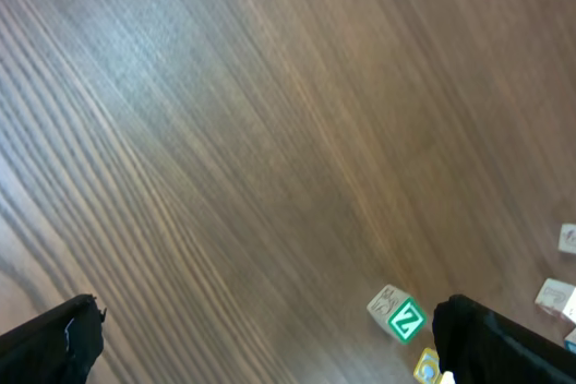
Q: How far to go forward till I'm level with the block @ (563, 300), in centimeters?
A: 19.1
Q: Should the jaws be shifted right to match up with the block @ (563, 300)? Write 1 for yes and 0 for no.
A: 1
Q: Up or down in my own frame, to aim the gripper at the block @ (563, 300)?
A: down
